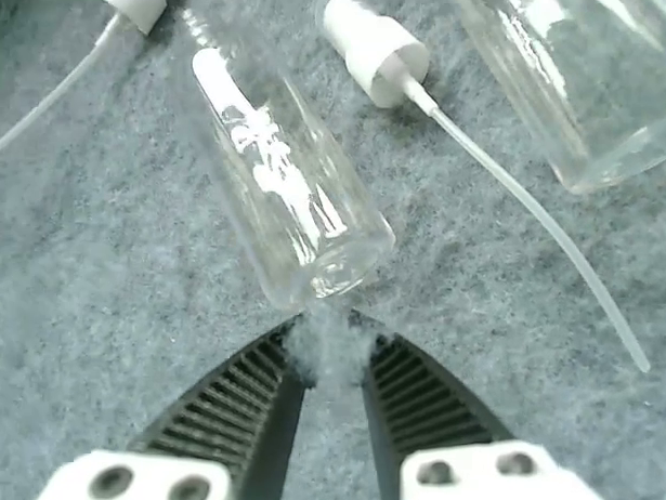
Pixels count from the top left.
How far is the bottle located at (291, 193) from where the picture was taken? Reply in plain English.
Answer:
The estimated depth of the bottle located at (291, 193) from the camera is 14.6 centimeters.
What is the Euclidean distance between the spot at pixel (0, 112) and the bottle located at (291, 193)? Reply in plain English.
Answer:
The straight-line distance between the spot at pixel (0, 112) and the bottle located at (291, 193) is 19.7 centimeters.
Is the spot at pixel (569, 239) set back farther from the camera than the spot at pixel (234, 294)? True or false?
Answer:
false
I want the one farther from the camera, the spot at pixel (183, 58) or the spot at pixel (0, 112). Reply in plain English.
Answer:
Of the spot at pixel (183, 58) and the spot at pixel (0, 112), the one sitting further away is the spot at pixel (0, 112).
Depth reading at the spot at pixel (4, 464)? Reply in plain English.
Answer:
From where the picture was taken, the spot at pixel (4, 464) is about 21.6 centimeters away.
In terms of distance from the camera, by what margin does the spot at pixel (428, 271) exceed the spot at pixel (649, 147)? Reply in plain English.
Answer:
The distance from the camera to the spot at pixel (428, 271) exceeds that to the spot at pixel (649, 147) by 2.5 centimeters.
